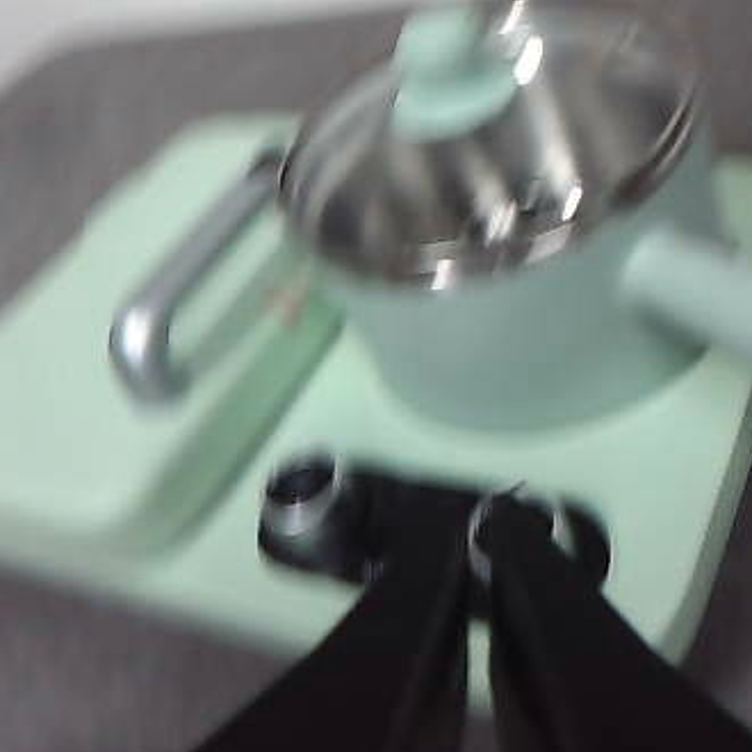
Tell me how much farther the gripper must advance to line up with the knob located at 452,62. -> The knob located at 452,62 is 10 inches ahead.
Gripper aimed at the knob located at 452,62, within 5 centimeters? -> Yes.
